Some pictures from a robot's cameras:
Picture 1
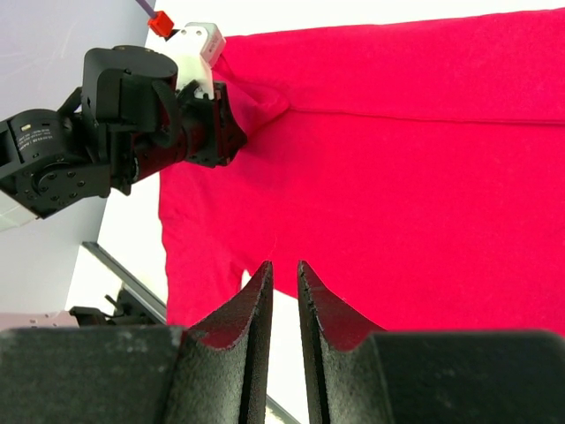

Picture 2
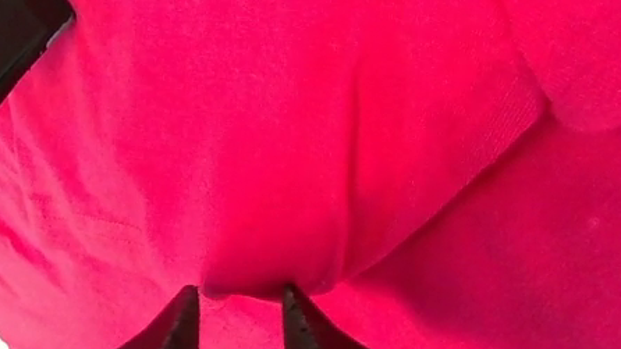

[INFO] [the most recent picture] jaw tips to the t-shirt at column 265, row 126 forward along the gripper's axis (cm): 3.1
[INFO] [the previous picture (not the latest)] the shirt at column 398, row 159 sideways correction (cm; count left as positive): -12.1
